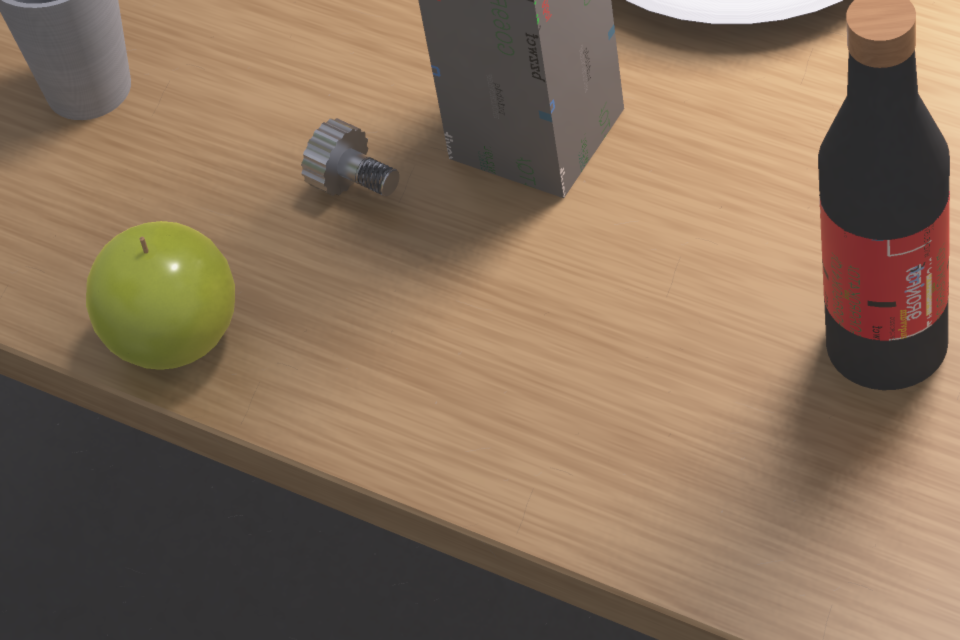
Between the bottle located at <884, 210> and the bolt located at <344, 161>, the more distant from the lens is the bolt.
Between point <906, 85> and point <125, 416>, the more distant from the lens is point <125, 416>.
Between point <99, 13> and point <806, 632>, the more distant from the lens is point <99, 13>.
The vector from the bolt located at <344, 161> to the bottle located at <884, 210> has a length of 0.33 metres.
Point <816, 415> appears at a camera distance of 1.40 metres.
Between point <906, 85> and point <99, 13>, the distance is 0.47 metres.
